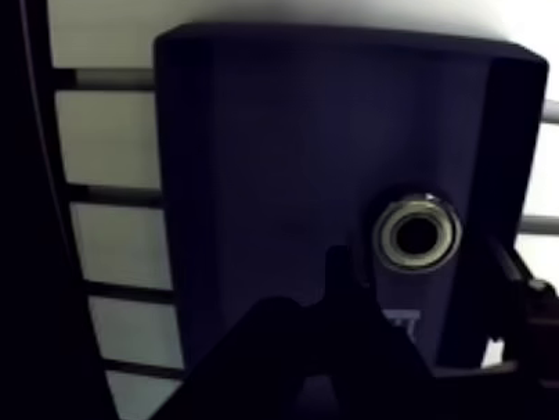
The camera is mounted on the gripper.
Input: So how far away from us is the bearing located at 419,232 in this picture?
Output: It's about 199 mm away.
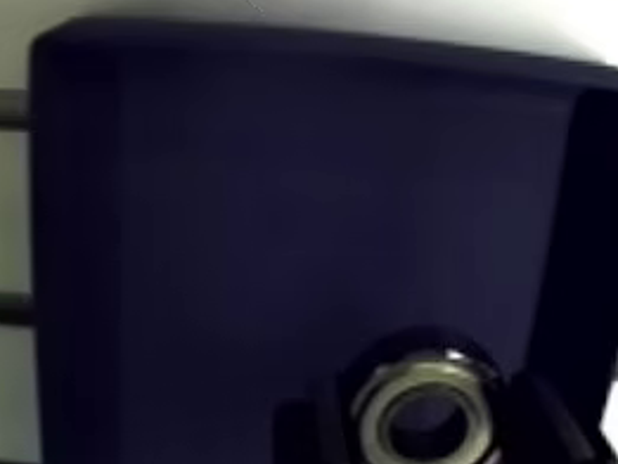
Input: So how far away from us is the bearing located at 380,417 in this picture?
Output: It's about 174 mm away.
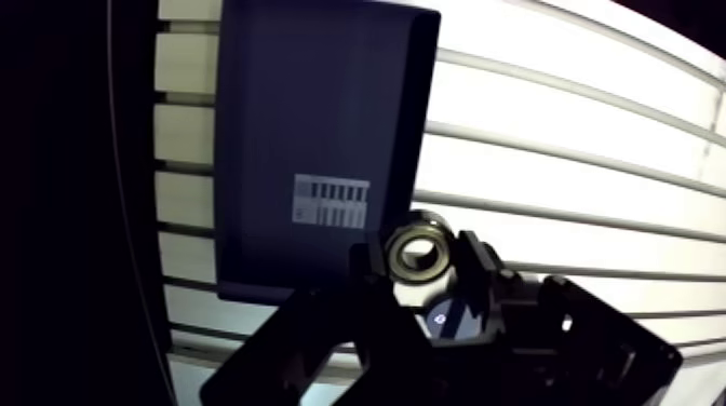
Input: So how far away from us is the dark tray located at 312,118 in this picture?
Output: It's about 261 mm away.
